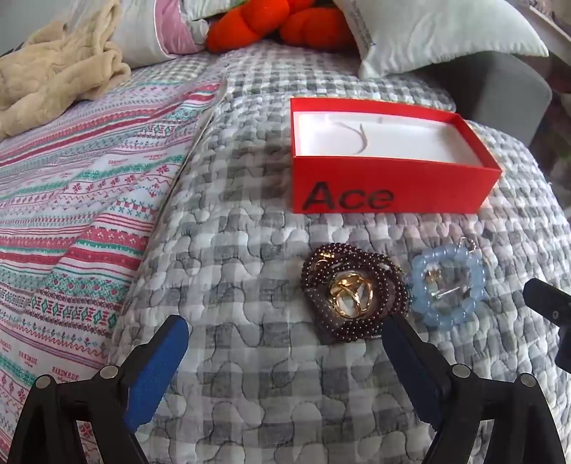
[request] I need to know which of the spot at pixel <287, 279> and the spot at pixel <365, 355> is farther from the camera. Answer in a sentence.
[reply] The spot at pixel <287, 279>, it's more distant.
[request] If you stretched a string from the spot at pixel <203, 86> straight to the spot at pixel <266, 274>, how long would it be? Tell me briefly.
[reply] 40.9 cm or so.
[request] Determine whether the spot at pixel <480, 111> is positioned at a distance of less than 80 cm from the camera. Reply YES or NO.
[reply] YES.
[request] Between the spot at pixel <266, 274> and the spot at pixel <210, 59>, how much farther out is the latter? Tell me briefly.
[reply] Roughly 45.6 cm farther from the camera.
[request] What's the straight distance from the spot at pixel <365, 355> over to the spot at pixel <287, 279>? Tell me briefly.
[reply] Somewhere around 7.3 cm.
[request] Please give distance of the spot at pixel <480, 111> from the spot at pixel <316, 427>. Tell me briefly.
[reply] Straight line: 52.3 cm.
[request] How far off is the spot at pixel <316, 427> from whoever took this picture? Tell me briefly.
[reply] About 12.3 cm.
